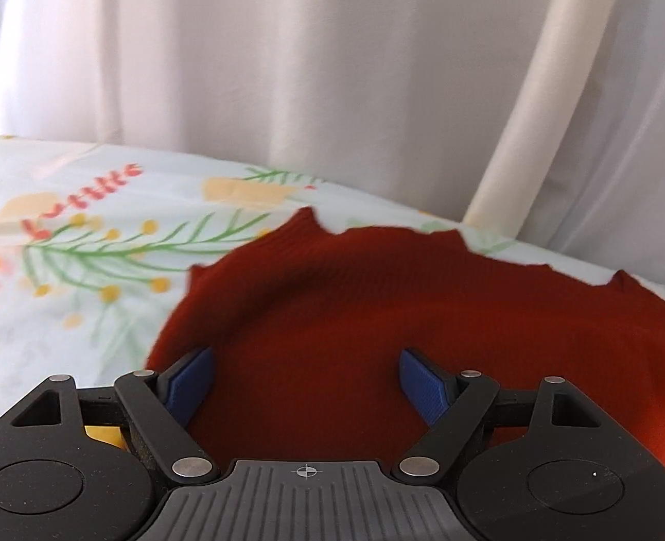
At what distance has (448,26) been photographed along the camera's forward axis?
23.5 centimetres

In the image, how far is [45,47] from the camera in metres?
0.261

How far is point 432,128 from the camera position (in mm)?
293

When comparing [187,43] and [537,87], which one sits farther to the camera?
[187,43]

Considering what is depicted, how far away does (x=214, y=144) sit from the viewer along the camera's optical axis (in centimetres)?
33.0

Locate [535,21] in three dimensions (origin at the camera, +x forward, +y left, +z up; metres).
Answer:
(0.214, -0.156, 0.183)

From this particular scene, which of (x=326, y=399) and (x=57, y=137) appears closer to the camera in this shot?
(x=326, y=399)

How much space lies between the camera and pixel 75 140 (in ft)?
1.088

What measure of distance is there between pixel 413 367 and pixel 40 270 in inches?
8.48

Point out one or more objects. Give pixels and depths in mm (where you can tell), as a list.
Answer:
- cream curved tube (525, 102): 243 mm
- floral bedsheet (21, 257): 189 mm
- rust-red knit garment (330, 314)

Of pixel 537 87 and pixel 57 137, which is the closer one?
pixel 537 87

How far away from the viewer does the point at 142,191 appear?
0.840ft

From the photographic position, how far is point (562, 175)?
12.03 inches

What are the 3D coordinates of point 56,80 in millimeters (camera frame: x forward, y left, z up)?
(288, 284, 198)

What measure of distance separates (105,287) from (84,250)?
4.0 centimetres

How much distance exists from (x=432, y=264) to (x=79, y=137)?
0.373m

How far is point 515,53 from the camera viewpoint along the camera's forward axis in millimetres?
237

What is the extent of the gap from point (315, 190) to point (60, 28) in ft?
1.005
